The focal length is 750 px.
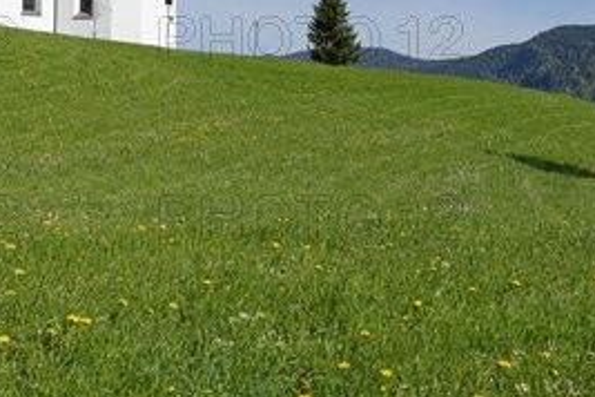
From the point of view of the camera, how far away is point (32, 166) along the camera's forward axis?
2619cm

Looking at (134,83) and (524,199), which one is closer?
(524,199)

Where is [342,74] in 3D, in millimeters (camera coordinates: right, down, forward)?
(3599, -9942, 59162)

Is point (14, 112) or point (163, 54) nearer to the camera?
point (14, 112)

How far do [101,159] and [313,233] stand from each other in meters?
17.0

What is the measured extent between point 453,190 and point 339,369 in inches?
726

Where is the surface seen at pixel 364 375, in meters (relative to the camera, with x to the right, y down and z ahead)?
(0.57, 1.43, 6.34)

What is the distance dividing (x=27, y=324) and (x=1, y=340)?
2.44 feet

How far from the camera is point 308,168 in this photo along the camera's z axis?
28424mm

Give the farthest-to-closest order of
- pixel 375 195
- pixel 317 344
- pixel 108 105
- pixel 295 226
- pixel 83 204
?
pixel 108 105 → pixel 375 195 → pixel 83 204 → pixel 295 226 → pixel 317 344

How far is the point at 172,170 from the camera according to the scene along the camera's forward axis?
1061 inches

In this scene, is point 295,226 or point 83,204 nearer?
point 295,226

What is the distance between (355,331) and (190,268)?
9.09 ft

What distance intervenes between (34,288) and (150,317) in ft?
4.58

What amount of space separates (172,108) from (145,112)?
198 cm

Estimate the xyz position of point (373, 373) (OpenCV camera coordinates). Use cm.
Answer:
(65, 144, 643)

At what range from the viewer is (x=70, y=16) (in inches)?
3011

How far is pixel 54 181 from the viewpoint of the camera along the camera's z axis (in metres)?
23.9

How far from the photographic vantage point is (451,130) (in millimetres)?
41173

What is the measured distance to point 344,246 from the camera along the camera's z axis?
11.8 meters

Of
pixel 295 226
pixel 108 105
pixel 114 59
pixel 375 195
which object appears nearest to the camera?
pixel 295 226

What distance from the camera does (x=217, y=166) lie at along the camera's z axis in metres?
28.5

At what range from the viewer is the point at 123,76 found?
46296mm
